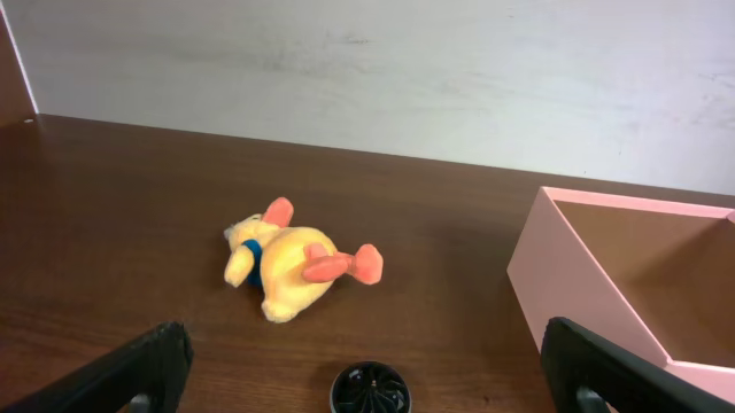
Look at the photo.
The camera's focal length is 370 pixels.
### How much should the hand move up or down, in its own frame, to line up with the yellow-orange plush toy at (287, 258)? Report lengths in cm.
The TCP, moving up or down in gripper coordinates to center on the yellow-orange plush toy at (287, 258), needs to go 9.4 centimeters down.

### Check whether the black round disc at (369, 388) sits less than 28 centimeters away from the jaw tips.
yes

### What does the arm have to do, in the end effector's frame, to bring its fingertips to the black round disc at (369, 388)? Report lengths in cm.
In the tool frame, the offset from the fingertips to the black round disc at (369, 388) is 0.3 centimeters right, 13.9 centimeters down and 9.4 centimeters forward.

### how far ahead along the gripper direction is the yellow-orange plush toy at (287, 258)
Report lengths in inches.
Along where the gripper points, the separation between its tips and the yellow-orange plush toy at (287, 258) is 6.9 inches.

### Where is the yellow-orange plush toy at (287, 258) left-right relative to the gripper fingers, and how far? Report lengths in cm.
The side offset from the fingertips to the yellow-orange plush toy at (287, 258) works out to 6.1 centimeters left.

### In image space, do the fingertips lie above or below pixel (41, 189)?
The fingertips appear below pixel (41, 189) in the image.

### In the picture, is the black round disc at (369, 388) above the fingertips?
No.

